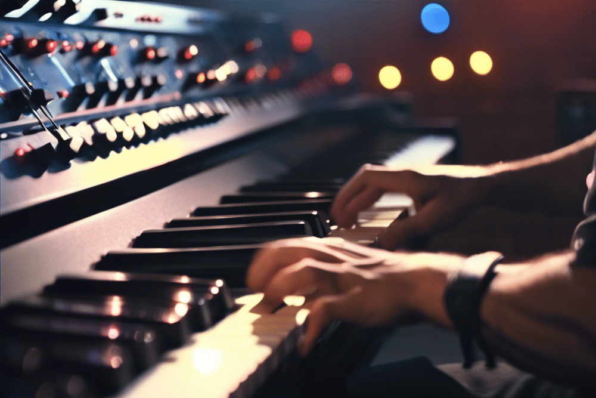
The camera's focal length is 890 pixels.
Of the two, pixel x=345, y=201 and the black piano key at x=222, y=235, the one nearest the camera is the black piano key at x=222, y=235.
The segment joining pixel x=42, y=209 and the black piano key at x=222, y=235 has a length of 4.2 inches.
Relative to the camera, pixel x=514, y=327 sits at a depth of 17.1 inches.
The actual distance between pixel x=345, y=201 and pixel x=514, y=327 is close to 7.5 inches.
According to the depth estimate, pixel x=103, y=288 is 17.0 inches from the camera.
